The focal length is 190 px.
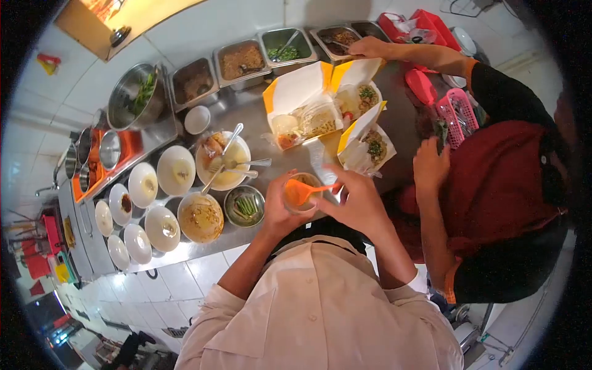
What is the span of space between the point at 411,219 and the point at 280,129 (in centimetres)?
53.2

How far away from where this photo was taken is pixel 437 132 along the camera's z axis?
0.528m

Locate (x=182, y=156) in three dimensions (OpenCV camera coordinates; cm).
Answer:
(-36.4, -9.9, 55.2)

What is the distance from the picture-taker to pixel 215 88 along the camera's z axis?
0.471 metres

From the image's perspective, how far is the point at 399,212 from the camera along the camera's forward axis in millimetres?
571

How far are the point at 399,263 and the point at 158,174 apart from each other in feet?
2.429

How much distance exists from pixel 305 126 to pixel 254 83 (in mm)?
236

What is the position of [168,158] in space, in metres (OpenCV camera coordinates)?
(-0.426, -0.094, 0.548)

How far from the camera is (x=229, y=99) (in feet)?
2.044

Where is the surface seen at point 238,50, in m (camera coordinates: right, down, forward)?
(-0.183, -0.459, 0.508)

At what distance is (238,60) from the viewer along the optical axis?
1.711 ft

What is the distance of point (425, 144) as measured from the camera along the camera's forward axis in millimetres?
366

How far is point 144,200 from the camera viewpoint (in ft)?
1.785

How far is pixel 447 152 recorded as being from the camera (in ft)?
1.058

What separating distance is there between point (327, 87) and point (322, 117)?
0.312ft

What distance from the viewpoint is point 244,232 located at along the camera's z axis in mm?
580
